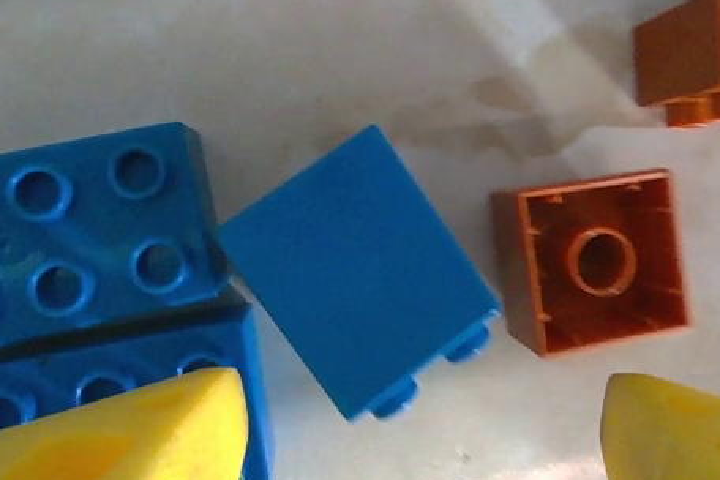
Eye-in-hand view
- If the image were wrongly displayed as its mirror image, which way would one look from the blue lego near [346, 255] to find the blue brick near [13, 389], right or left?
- Right
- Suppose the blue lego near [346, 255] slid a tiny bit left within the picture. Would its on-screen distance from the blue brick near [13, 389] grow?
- No
